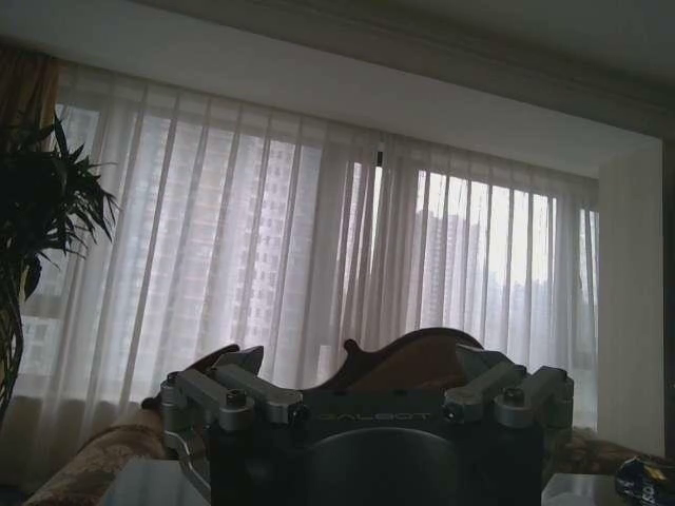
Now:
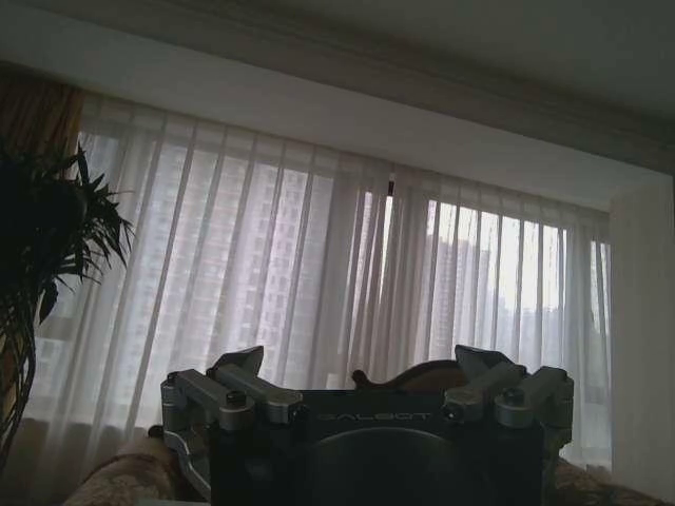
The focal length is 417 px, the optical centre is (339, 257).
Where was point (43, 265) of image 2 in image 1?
[25, 239]
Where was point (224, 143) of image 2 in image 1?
[208, 114]
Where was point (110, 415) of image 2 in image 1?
[103, 392]
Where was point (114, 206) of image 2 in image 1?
[96, 178]
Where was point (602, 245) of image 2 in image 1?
[591, 212]
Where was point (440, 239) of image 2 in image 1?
[430, 209]
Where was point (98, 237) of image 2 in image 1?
[81, 211]
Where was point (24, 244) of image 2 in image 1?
[3, 217]
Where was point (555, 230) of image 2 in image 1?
[544, 198]
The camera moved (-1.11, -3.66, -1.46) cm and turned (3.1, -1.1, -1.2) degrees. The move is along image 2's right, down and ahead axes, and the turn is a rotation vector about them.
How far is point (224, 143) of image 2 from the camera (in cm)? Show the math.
In image 1: (208, 114)
Lens distortion: small
With the camera's turn undone = (208, 114) rotated by (-3.1, 1.1, 1.2) degrees = (222, 137)
Parallax in y = 137 - 143 = -6 px, too small to triangulate
Estimated depth ≈ 264.7 cm
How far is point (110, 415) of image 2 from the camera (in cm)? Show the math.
In image 1: (103, 392)
Lens distortion: small
With the camera's turn undone = (103, 392) rotated by (-3.1, 1.1, 1.2) degrees = (106, 411)
Parallax in x = 106 - 110 = -4 px, too small to triangulate
Estimated depth ≈ 224.4 cm
